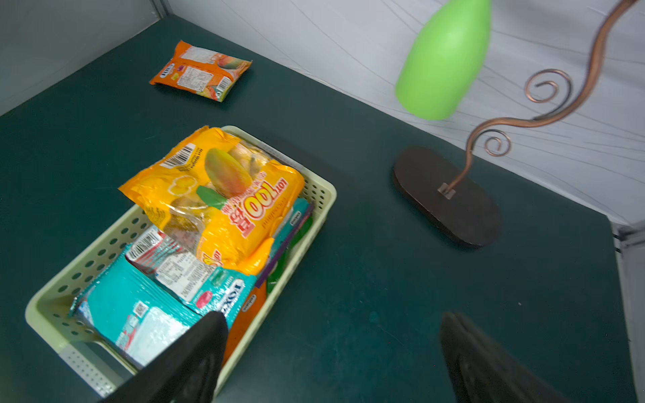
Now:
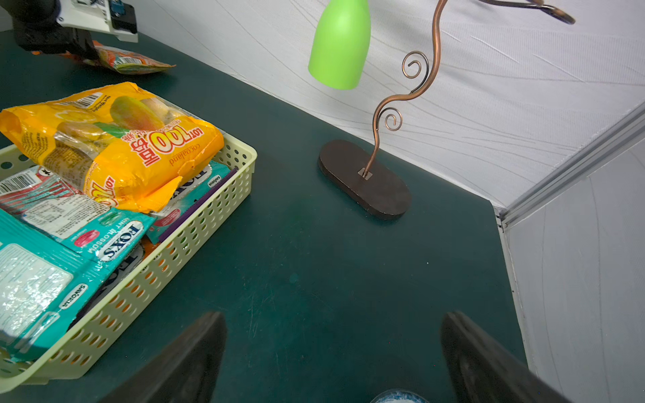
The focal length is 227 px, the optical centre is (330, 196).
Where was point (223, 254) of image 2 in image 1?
[306, 290]
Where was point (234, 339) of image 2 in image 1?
[323, 378]
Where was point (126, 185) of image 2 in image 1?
[230, 257]
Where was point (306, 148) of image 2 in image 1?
[378, 158]
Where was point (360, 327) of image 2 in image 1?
[442, 375]
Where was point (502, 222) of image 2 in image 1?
[621, 243]
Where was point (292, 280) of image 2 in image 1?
[371, 319]
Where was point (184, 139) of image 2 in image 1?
[272, 197]
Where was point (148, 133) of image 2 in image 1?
[242, 200]
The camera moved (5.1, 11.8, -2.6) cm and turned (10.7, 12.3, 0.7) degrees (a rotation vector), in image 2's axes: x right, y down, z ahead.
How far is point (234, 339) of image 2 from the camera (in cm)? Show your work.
In image 1: (323, 378)
Lens distortion: small, but non-square pixels can throw off triangulation
Depth by eye ≈ 27.3 cm
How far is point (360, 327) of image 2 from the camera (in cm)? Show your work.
In image 1: (442, 375)
Lens distortion: small, but non-square pixels can throw off triangulation
Depth by eye ≈ 32.2 cm
